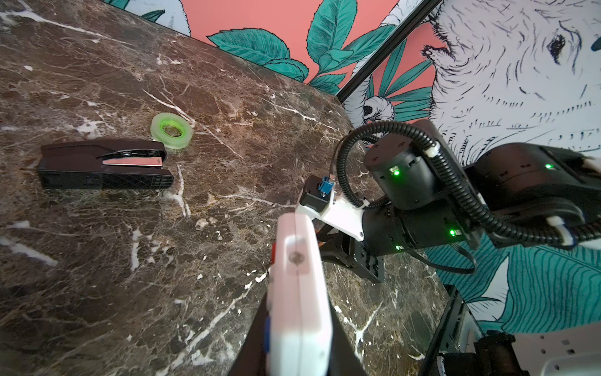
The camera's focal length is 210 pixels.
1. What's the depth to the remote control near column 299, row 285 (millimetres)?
58 mm
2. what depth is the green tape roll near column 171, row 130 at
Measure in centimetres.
29.9 cm
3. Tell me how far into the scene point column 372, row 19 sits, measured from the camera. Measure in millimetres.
642 mm
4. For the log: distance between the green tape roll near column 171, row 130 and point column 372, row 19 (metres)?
0.664 m
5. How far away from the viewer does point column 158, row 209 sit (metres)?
0.247 m
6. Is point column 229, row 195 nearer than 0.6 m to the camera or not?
yes
